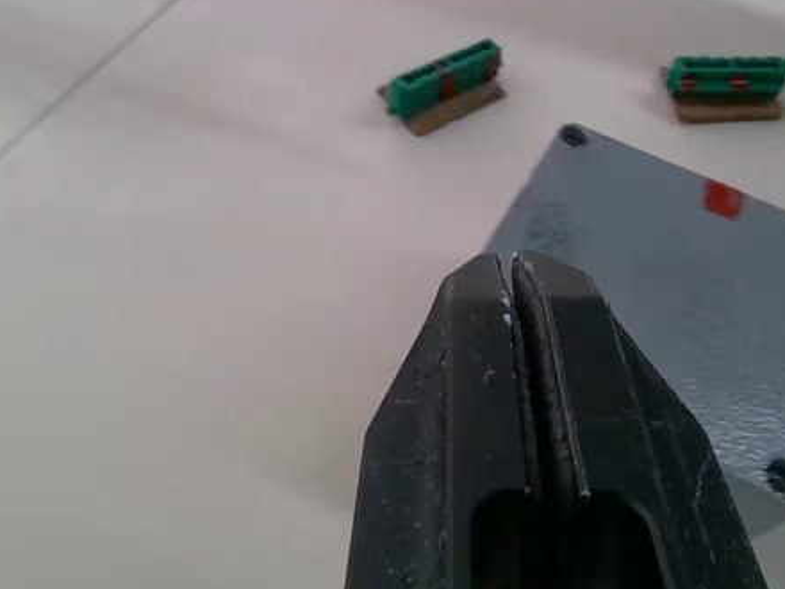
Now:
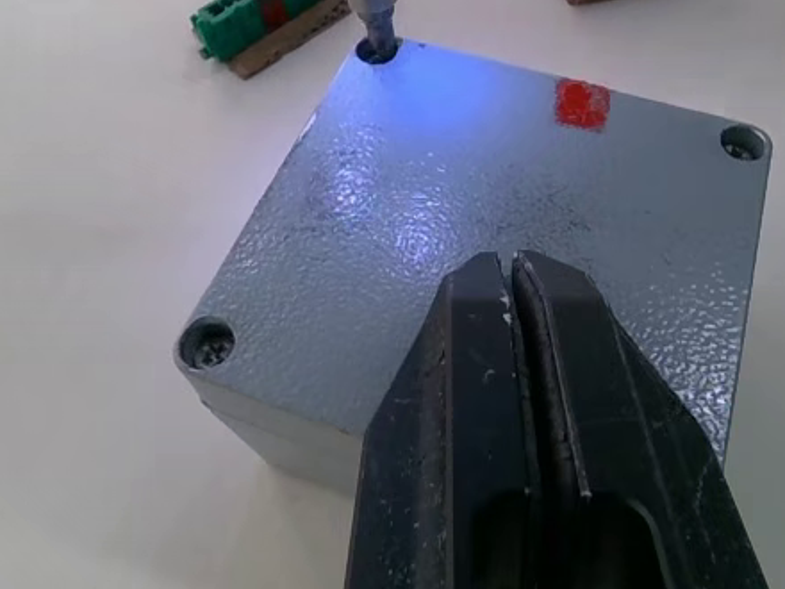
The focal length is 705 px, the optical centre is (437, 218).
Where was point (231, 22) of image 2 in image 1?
[418, 90]
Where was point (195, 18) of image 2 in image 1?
[394, 83]
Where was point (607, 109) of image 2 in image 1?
[740, 206]
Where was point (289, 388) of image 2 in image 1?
hidden
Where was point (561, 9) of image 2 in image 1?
[672, 124]
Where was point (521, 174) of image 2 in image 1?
[679, 242]
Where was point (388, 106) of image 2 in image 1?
[583, 179]
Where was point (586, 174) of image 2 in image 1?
[724, 250]
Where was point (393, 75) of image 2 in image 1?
[587, 158]
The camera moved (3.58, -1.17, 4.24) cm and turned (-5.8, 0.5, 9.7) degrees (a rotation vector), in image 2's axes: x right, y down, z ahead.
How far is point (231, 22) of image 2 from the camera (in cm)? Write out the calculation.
Match in image 1: (418, 90)
Lens distortion: small
Without the rotation = (418, 90) rotated by (5.8, -0.5, -9.7) degrees = (383, 21)
Parallax in x = 383 - 231 = 152 px
Pixels from centre = 383 - 437 = -54 px
Depth = (focal length · move right - pixels from centre · move ahead) / parallax = (705 · 3.58 - (-54) · 4.24) / 152 = (2523.9 - (-228.96)) / 152 = 2752.86 / 152 = 18.1 cm
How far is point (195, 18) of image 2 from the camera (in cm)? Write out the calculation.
Match in image 1: (394, 83)
Lens distortion: small
Without the rotation = (394, 83) rotated by (5.8, -0.5, -9.7) degrees = (358, 18)
Parallax in x = 358 - 195 = 163 px
Pixels from centre = 358 - 437 = -79 px
Depth = (focal length · move right - pixels from centre · move ahead) / parallax = (705 · 3.58 - (-79) · 4.24) / 163 = (2523.9 - (-334.96)) / 163 = 2858.86 / 163 = 17.5 cm
